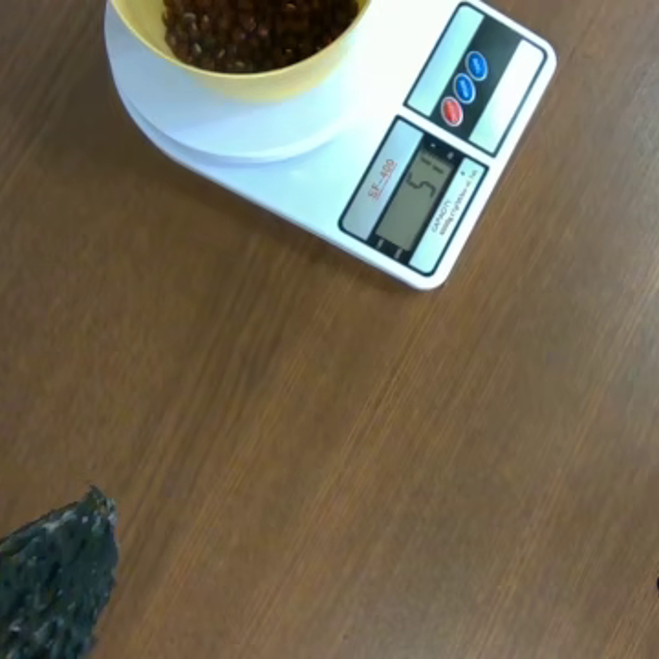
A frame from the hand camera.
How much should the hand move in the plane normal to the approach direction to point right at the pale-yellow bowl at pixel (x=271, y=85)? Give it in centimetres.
left by 5.5 cm and up by 5.5 cm
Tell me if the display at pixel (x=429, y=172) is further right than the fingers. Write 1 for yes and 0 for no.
1
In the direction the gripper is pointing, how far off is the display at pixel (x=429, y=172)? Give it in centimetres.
24.2 cm
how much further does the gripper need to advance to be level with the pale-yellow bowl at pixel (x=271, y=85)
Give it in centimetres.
20.5 cm
